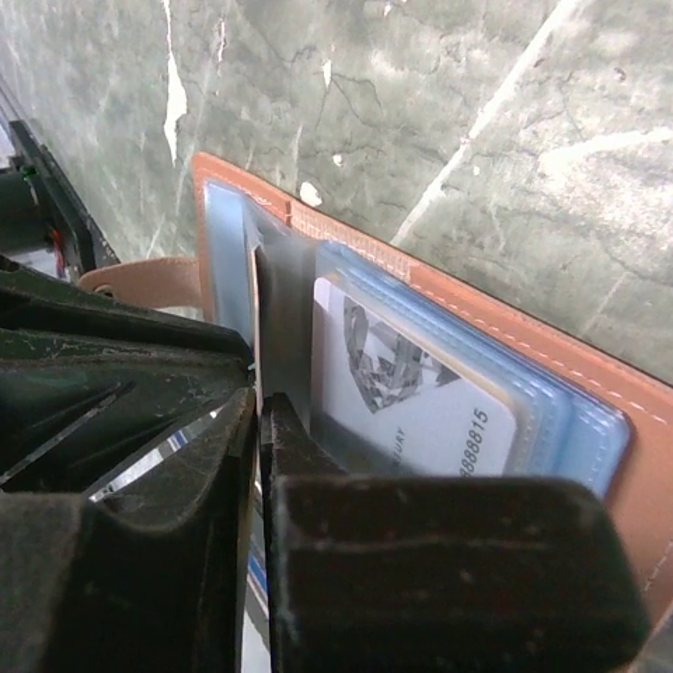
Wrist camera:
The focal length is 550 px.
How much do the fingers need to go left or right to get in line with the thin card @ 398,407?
right: 2.5 cm
